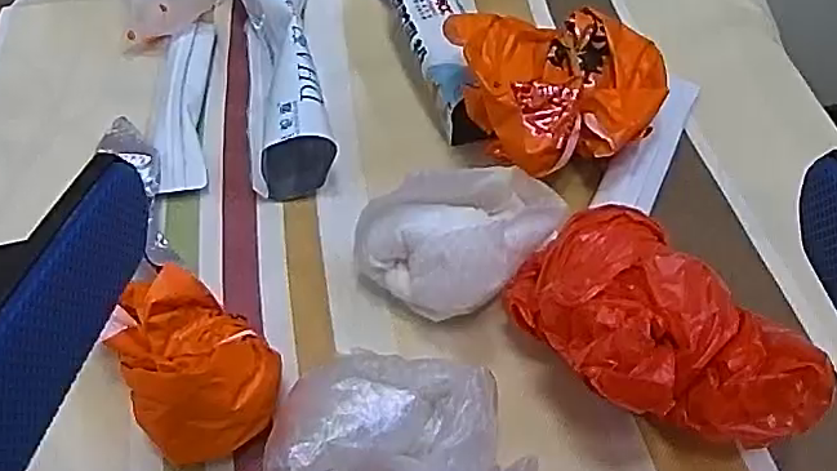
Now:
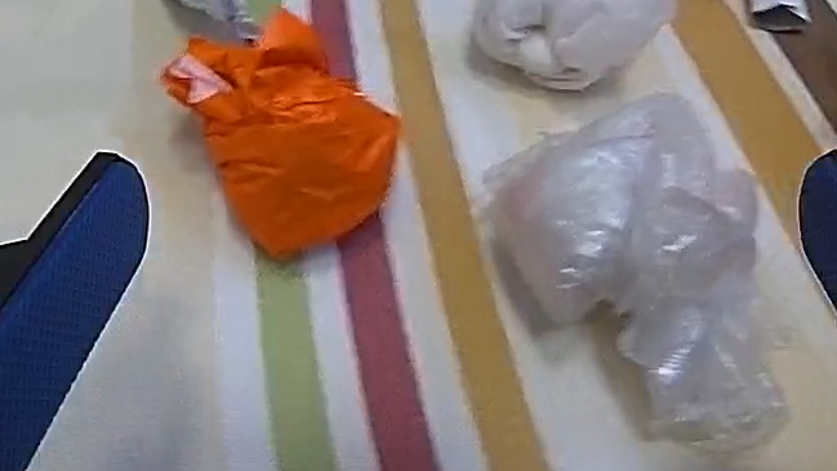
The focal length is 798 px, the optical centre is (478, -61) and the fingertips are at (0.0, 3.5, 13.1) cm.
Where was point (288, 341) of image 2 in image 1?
out of view
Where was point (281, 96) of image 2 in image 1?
[174, 337]
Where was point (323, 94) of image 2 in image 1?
[203, 343]
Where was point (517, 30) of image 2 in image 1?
[385, 262]
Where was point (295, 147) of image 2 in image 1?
[178, 391]
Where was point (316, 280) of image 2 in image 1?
out of view
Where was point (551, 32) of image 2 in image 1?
[410, 270]
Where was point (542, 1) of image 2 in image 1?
[404, 242]
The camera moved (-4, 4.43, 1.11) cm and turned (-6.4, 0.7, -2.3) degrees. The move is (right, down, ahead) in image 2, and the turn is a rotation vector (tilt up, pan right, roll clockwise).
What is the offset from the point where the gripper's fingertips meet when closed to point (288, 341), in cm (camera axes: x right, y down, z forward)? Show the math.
In image 1: out of view, so can't triangulate
Estimated depth ≈ 15.2 cm
Right of the camera ≈ -4.1 cm
Down from the camera ≈ 8.6 cm
Offset = (right, down, depth) − fingertips = (-4.1, 8.6, 15.2) − (0.0, 3.5, 13.1) = (-4.1, 5.1, 2.1) cm
Between the fingers? no
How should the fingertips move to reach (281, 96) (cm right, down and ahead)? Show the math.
In image 1: (174, 337)
Lens distortion: too large to triangulate
Estimated depth ≈ 17.3 cm
Right of the camera ≈ -4.4 cm
Down from the camera ≈ 3.5 cm
Offset = (right, down, depth) − fingertips = (-4.4, 3.5, 17.3) − (0.0, 3.5, 13.1) = (-4.4, 0.0, 4.2) cm
Between the fingers? no
